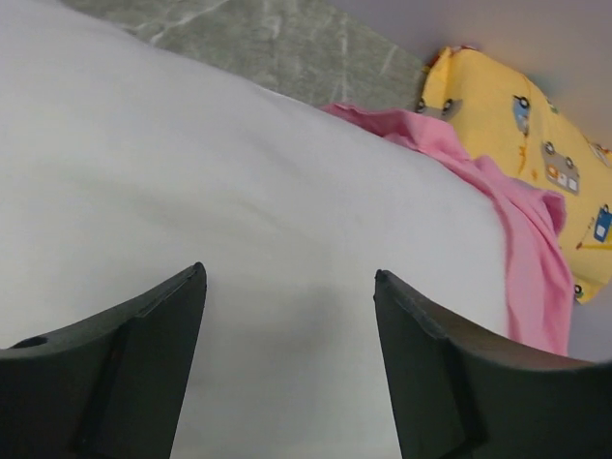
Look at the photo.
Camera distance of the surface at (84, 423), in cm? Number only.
7.0
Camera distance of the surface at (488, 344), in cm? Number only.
7.7
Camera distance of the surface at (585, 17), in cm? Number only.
45.9
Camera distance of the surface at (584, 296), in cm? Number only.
72.2
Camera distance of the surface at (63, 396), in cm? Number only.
6.3
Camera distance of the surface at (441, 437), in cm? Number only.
7.7
